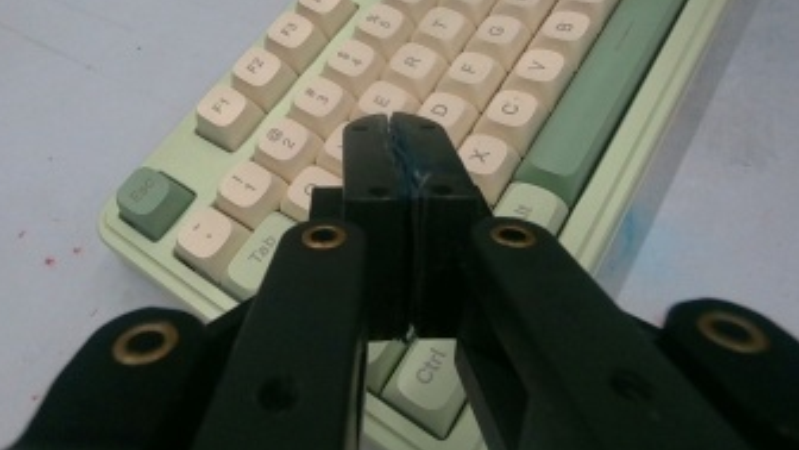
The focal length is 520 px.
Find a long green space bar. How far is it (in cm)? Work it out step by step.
Location: (574, 139)
Opposite edges: (596, 43), (644, 72)
Span in the image = √((644 − 596)² + (72 − 43)²) = 56 px
Real span ≈ 1.7 cm
Distance from the camera = focal length × real span / span in the image = 520 × 1.7 / 56 = 15.8 cm
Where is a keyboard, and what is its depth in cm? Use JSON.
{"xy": [524, 34], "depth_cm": 17.2}
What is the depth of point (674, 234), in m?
0.15
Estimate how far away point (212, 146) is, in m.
0.18
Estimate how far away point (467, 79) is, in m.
0.16
